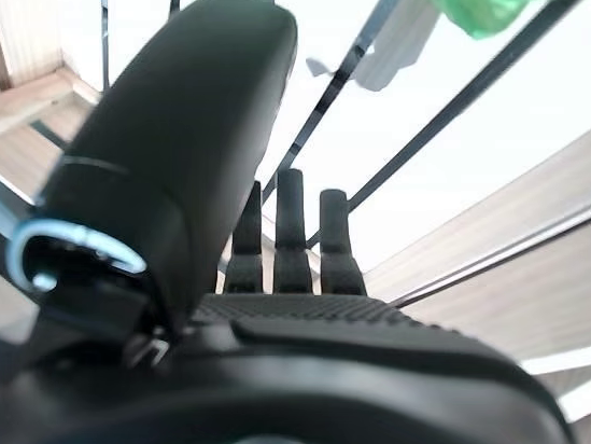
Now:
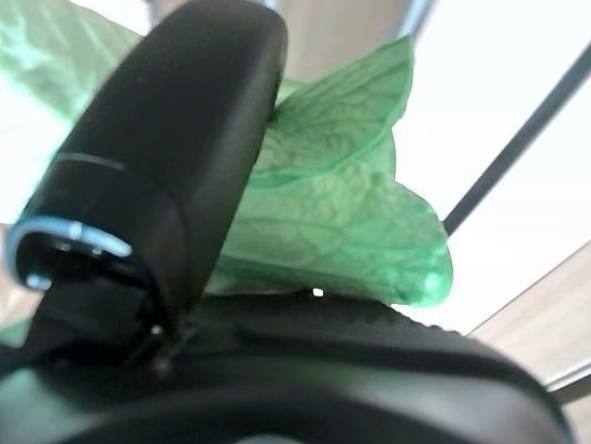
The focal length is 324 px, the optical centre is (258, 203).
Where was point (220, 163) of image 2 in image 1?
moved
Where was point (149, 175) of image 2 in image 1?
on the gripper
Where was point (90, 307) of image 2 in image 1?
on the gripper
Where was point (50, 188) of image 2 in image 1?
on the gripper
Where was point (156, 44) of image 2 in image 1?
on the gripper
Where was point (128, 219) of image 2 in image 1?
on the gripper
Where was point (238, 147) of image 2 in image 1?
moved
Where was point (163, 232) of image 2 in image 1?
on the gripper
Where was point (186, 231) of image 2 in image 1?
on the gripper
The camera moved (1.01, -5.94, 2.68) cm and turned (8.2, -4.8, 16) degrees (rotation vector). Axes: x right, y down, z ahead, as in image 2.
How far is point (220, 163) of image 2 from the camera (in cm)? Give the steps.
In image 1: it moved, so can't triangulate
Depth ≈ 6.5 cm
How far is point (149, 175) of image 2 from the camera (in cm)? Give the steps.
In image 1: it moves with the camera, so can't triangulate
Depth ≈ 5.5 cm
